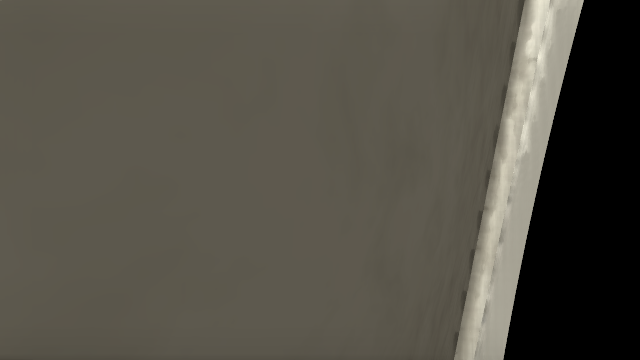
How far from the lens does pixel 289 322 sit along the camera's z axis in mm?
159

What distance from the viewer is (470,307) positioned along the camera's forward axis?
1.489 meters

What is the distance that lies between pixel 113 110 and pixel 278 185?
7.5cm

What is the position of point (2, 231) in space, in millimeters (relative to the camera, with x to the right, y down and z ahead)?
(-82, 13, 61)

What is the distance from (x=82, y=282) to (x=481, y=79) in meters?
0.762

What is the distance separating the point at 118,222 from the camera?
0.260 ft

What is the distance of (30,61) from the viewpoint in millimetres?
60

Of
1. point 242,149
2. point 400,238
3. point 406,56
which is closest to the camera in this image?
point 242,149

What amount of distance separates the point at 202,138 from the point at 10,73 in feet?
0.158

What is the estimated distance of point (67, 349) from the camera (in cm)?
7.5

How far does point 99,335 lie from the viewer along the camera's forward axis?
0.263 feet

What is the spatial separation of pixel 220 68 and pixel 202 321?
4.43 inches

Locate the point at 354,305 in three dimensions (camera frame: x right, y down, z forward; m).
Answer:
(0.034, 0.124, 0.234)

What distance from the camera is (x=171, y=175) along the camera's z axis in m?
0.089

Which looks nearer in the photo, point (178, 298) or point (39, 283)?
point (39, 283)

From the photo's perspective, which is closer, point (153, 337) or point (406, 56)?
point (153, 337)

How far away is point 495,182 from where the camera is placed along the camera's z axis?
4.458 ft

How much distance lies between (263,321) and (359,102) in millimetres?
162

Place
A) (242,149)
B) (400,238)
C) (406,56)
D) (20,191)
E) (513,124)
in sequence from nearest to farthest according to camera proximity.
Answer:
1. (20,191)
2. (242,149)
3. (406,56)
4. (400,238)
5. (513,124)

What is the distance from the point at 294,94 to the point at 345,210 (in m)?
0.100

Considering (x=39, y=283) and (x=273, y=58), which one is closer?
(x=39, y=283)

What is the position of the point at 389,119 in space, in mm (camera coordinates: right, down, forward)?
(66, -58, 226)

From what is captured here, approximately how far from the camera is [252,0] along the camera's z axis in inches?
4.03
